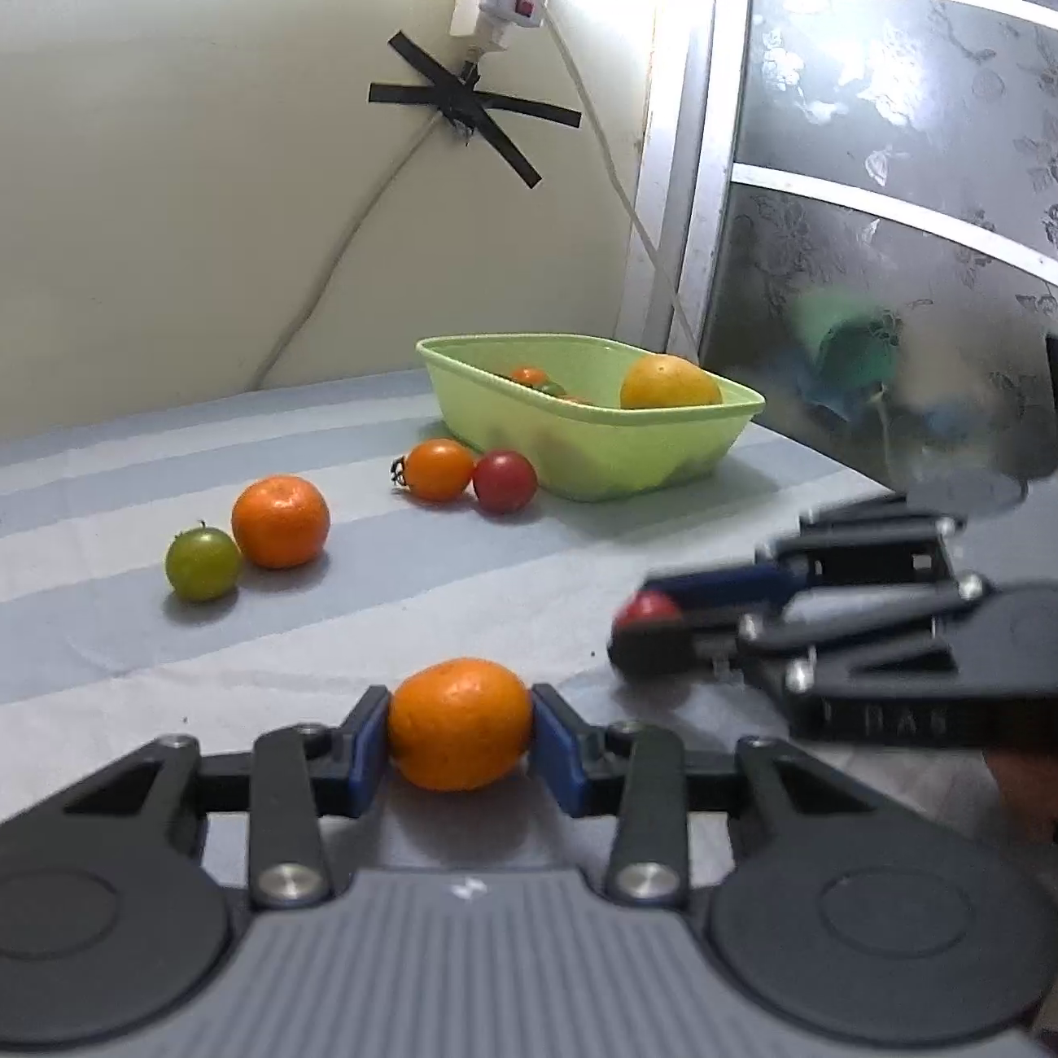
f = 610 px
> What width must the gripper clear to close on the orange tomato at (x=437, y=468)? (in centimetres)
About 3 cm.
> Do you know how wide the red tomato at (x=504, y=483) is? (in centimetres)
About 3 cm.
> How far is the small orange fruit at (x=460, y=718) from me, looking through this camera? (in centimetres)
About 12 cm.
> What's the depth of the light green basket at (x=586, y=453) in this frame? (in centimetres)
About 27 cm.
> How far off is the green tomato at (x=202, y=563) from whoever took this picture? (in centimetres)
About 19 cm.
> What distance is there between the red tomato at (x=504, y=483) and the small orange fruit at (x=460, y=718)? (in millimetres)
About 161 mm.
